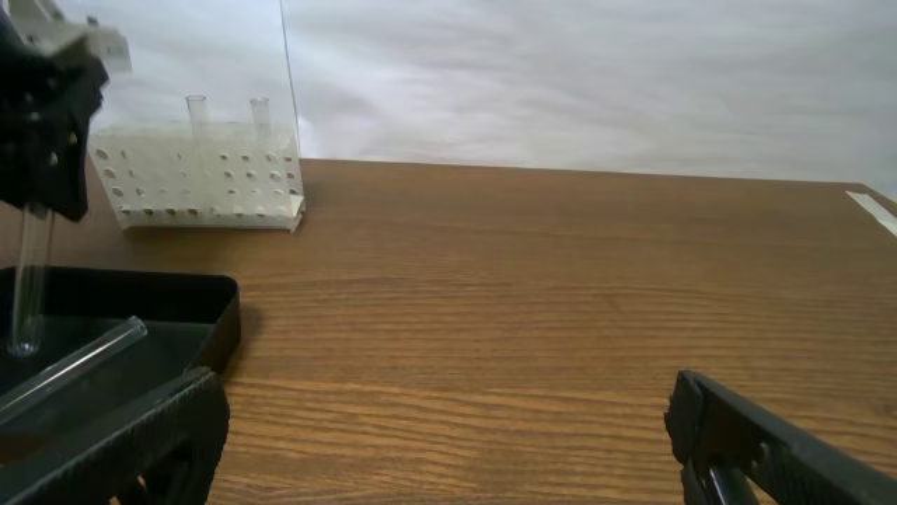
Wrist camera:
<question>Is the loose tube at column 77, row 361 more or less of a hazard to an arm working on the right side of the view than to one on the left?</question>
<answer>less</answer>
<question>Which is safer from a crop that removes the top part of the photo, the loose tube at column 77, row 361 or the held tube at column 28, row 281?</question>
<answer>the loose tube</answer>
